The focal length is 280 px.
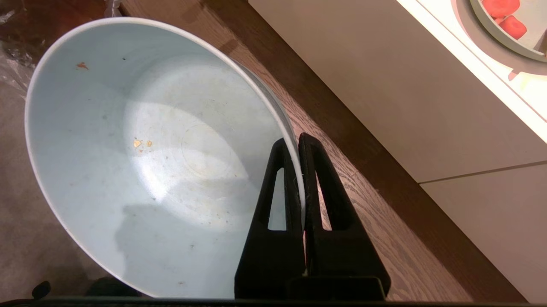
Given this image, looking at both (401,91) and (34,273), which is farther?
(34,273)

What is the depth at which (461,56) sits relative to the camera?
0.319 meters

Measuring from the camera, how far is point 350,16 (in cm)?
42.1

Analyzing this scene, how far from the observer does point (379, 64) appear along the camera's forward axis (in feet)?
1.442

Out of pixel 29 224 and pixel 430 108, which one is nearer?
pixel 430 108

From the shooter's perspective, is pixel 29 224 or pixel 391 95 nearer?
pixel 391 95

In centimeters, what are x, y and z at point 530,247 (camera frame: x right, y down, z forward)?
(40.8, 14.4, 43.9)

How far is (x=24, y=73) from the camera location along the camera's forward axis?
16.60 inches

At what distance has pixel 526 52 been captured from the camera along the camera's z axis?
30.0cm

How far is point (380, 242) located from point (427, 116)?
356 millimetres

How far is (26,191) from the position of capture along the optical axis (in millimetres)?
679

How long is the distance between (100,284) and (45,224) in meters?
0.201

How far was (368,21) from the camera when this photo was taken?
397 mm

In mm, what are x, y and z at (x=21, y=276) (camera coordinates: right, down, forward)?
(-574, 273, 634)

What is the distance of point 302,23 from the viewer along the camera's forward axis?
541 mm

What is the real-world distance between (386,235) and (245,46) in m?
0.613

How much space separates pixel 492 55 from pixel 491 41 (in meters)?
0.017
